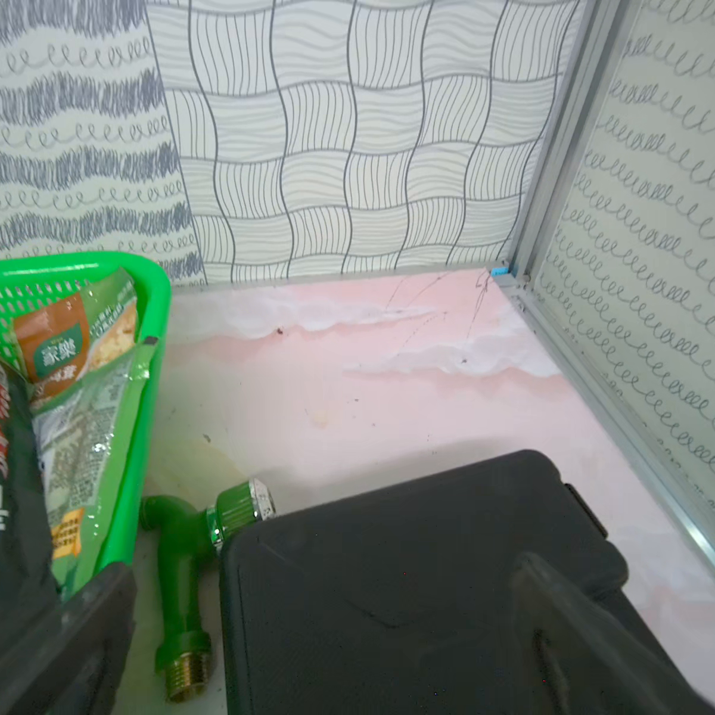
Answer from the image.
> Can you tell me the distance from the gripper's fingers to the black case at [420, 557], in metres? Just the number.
0.110
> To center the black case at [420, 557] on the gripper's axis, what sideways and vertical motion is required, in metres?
0.047 right and 0.076 down
